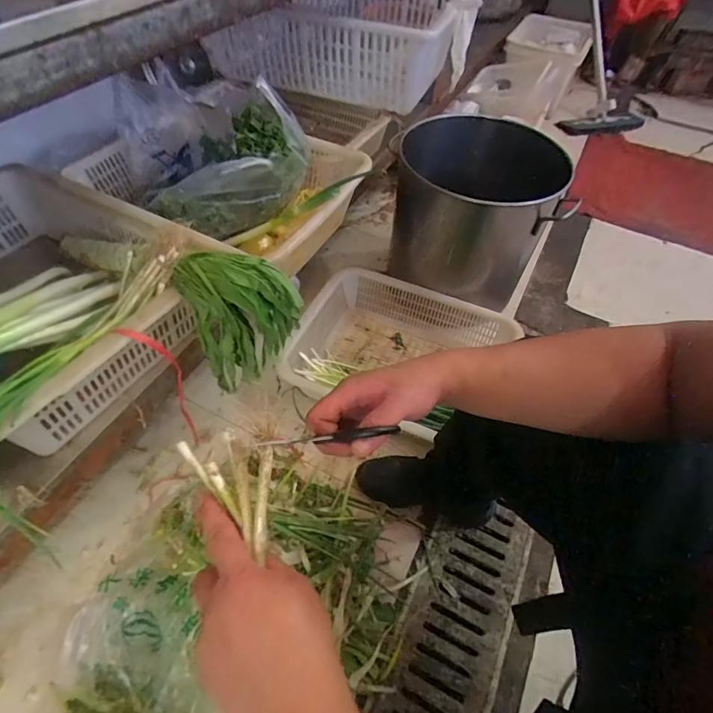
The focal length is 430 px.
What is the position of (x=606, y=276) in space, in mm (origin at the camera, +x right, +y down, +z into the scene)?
(798, -254, 1387)

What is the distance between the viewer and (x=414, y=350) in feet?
3.83

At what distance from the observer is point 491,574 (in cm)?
84.8

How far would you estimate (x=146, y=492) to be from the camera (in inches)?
36.05

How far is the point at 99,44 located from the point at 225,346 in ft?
1.37

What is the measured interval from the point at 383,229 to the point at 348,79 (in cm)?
47.9

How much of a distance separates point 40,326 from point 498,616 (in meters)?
0.93

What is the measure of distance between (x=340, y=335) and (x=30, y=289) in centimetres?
67.3

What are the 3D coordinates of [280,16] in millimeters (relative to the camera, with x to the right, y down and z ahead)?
(-179, -801, 1025)

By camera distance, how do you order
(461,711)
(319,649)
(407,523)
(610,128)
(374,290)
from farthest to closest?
(610,128) → (374,290) → (407,523) → (461,711) → (319,649)

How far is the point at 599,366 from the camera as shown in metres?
0.40

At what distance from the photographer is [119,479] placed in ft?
3.04

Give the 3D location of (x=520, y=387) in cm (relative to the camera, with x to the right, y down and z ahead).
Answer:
(15.4, 2.9, 40.8)

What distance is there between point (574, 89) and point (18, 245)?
252.5 centimetres

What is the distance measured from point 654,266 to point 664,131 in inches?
45.14

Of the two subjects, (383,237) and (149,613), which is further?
(383,237)

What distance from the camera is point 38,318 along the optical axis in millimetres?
677

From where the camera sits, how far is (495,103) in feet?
5.79

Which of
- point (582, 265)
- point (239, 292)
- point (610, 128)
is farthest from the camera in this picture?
point (610, 128)

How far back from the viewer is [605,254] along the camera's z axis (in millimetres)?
1424

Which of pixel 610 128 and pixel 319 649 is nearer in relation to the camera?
pixel 319 649

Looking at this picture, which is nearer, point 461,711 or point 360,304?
point 461,711

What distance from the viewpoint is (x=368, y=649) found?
2.476ft
